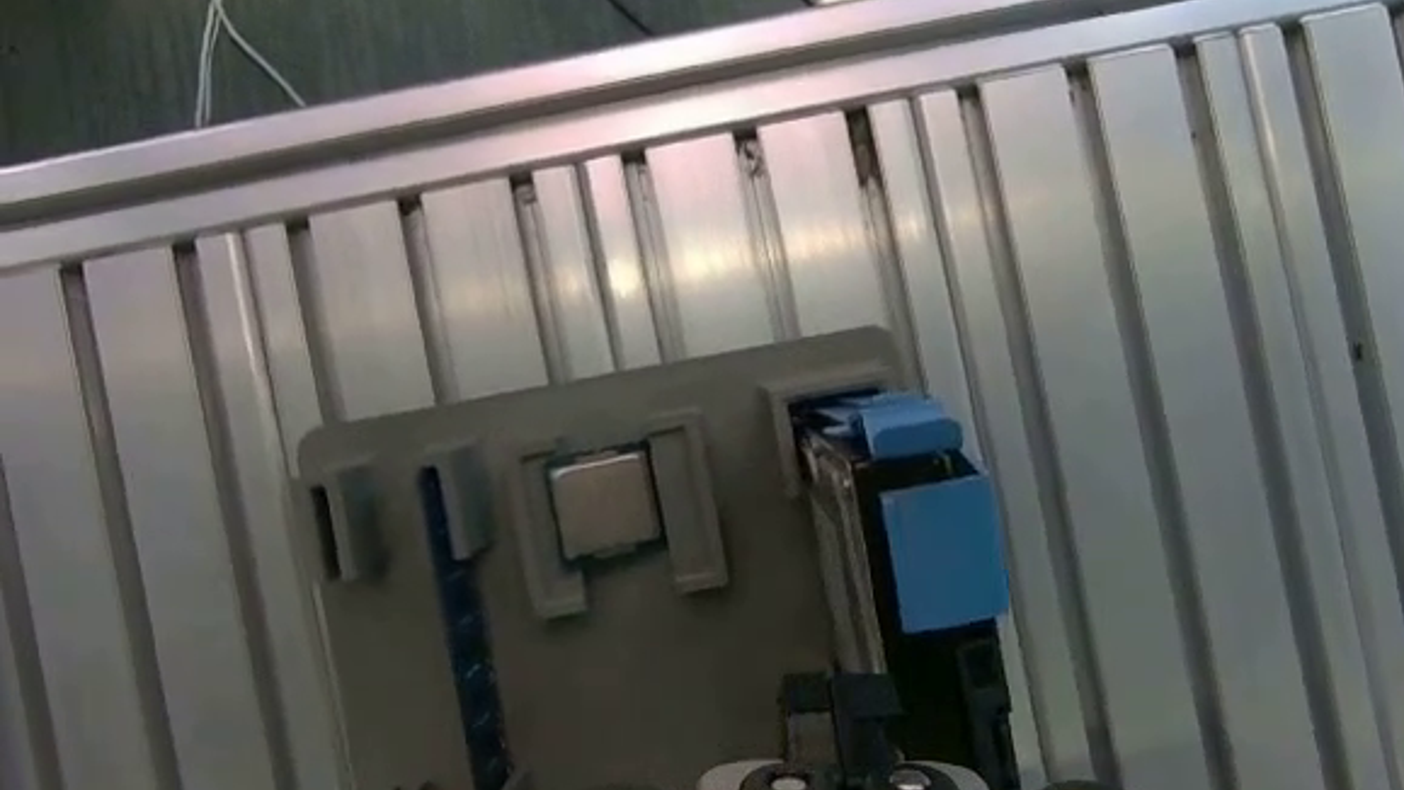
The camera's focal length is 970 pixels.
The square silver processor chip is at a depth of 12.4 inches.
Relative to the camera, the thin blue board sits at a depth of 12.0 inches.
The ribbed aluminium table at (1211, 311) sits 13.3 inches from the camera.
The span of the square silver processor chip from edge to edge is 1.3 inches.
